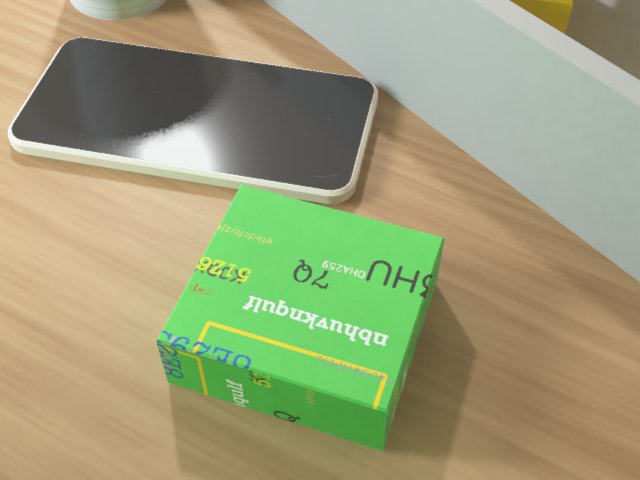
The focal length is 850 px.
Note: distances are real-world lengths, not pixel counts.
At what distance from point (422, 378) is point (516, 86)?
0.393 ft

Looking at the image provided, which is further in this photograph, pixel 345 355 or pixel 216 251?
pixel 216 251

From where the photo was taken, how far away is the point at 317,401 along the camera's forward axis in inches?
10.97

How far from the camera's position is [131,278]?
0.337 m

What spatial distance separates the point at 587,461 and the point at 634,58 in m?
0.217

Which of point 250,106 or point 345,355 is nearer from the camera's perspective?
point 345,355

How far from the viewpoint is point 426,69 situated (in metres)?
0.371

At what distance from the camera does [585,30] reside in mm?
429

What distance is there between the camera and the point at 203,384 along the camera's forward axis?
0.978 ft

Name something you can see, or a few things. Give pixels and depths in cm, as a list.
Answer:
- box [304, 314]: 29.1 cm

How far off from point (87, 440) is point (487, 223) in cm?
18.0

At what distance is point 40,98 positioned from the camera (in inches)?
15.35

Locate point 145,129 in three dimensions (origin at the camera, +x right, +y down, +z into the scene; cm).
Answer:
(-7.8, -4.9, 37.7)

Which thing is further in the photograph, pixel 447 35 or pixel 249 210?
pixel 447 35

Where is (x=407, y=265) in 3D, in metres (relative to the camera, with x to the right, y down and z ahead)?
(0.031, 0.009, 0.304)

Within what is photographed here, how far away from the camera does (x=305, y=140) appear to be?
14.69 inches

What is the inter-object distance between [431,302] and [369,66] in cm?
13.2

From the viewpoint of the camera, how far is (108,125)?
37.9cm
